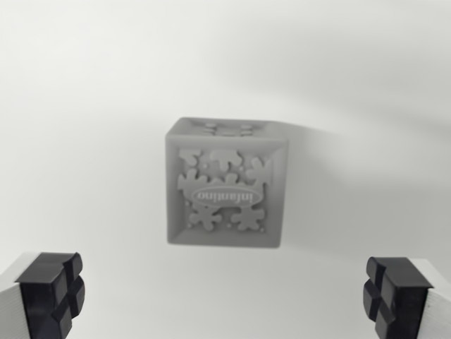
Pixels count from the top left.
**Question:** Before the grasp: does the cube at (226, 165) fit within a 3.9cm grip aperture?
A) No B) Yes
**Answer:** A)

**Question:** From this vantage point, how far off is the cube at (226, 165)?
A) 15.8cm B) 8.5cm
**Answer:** A)

